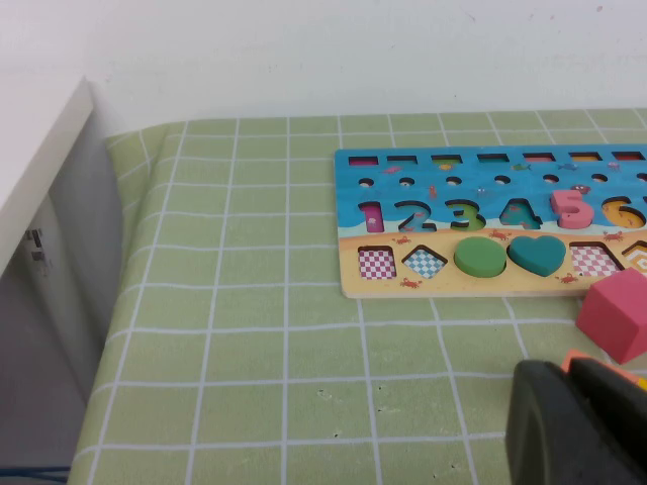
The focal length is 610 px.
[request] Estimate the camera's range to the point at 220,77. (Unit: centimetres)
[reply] 59.0 centimetres
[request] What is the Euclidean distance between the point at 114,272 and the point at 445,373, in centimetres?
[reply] 49.1 centimetres
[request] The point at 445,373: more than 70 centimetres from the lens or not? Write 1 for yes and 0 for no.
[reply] 0
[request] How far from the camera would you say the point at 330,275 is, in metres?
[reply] 0.424 metres
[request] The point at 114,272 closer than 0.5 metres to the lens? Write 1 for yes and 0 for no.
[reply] 0
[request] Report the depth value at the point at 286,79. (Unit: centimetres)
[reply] 59.4 centimetres
